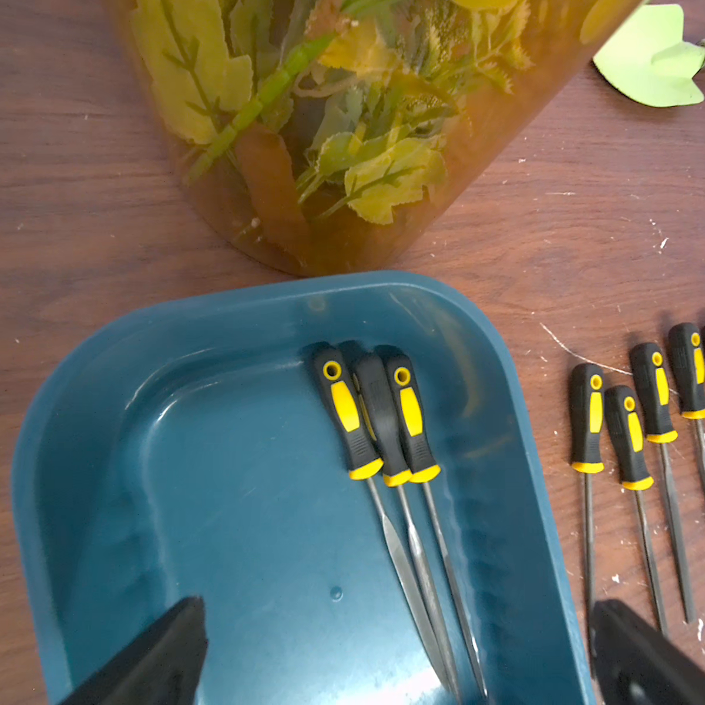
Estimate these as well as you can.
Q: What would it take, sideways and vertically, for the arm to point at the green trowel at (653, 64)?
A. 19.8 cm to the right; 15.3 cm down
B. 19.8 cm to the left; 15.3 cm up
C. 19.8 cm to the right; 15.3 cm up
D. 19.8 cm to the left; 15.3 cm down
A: C.
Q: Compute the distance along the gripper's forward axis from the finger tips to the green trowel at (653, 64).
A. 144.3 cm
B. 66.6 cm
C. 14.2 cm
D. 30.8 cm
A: D.
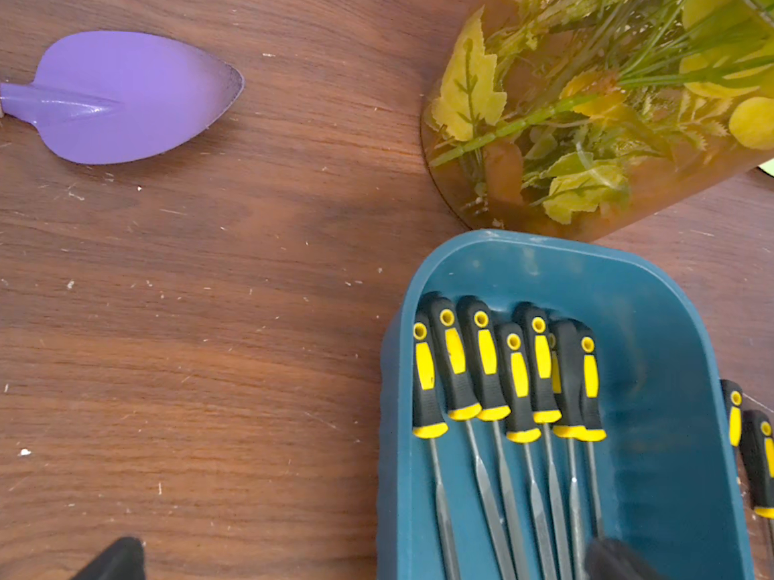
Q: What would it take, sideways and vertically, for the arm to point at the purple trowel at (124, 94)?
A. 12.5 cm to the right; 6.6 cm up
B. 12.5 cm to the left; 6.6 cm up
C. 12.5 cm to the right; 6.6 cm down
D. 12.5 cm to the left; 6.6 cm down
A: B.
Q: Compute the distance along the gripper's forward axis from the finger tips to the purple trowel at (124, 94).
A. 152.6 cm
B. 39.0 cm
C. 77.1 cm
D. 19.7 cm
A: D.
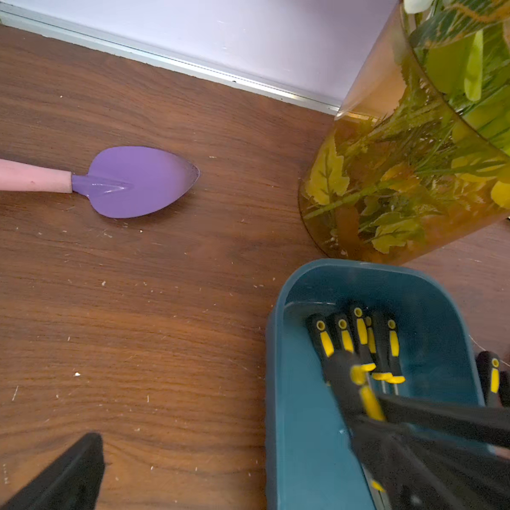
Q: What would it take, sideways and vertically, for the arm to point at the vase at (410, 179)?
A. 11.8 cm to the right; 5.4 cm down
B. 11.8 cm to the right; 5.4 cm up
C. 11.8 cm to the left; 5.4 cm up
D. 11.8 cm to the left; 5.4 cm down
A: B.
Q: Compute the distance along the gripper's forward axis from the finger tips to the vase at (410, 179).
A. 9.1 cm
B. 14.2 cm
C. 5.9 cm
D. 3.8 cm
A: B.
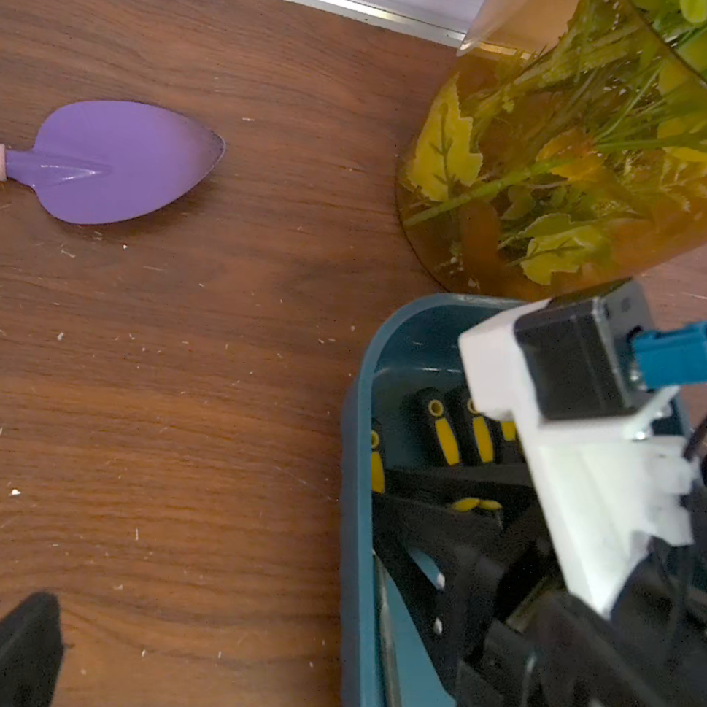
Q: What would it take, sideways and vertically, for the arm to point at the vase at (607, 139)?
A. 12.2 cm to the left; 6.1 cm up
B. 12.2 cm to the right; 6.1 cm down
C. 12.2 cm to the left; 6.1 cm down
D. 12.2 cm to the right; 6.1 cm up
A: D.
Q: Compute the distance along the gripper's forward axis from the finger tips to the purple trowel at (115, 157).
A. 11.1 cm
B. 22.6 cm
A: B.
